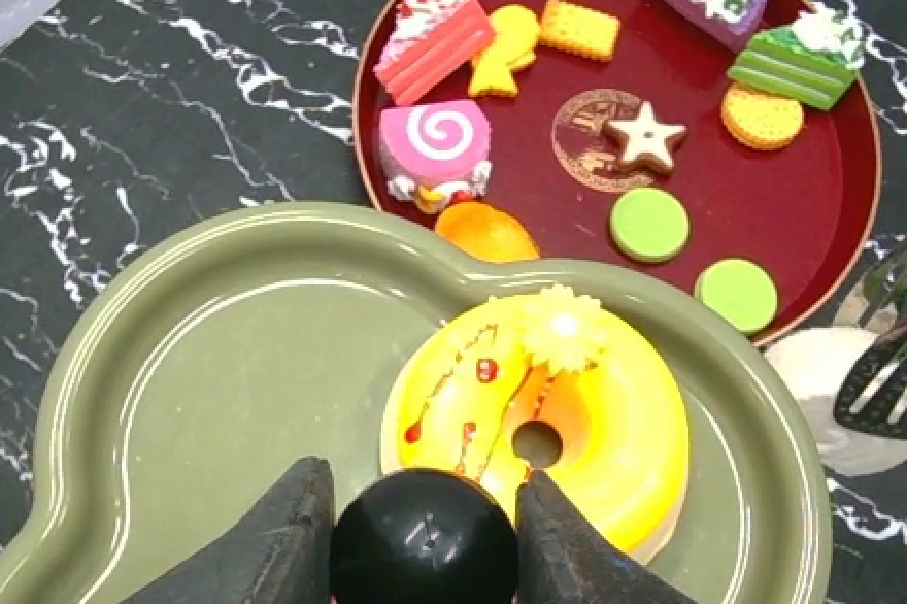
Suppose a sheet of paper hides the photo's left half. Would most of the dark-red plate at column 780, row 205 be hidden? no
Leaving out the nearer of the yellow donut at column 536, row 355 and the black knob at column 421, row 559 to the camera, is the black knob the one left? no
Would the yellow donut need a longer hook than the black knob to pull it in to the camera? yes
